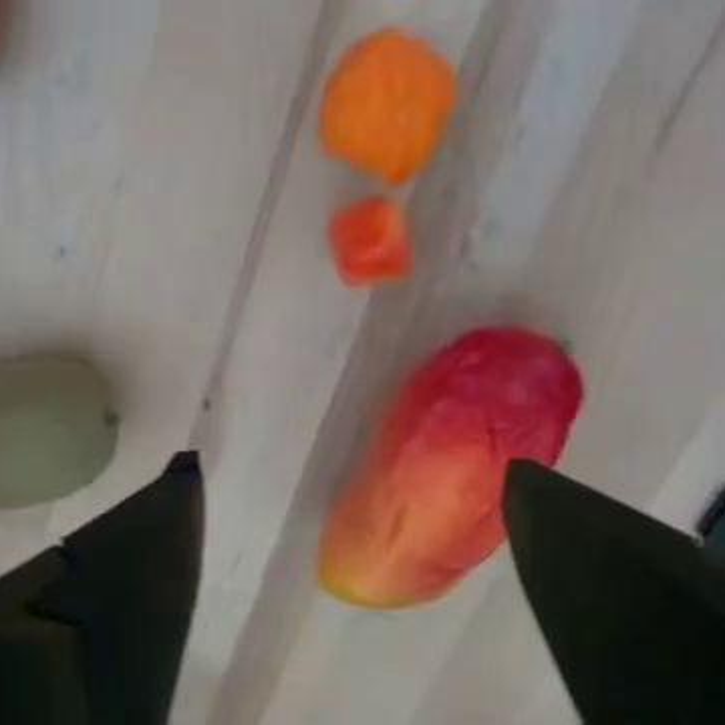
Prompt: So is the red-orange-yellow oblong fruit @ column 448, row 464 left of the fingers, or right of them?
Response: right

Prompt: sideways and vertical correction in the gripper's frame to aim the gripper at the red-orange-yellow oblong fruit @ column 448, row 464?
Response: 1.5 inches right, 1.7 inches down

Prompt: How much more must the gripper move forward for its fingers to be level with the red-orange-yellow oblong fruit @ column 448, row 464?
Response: 3.4 inches

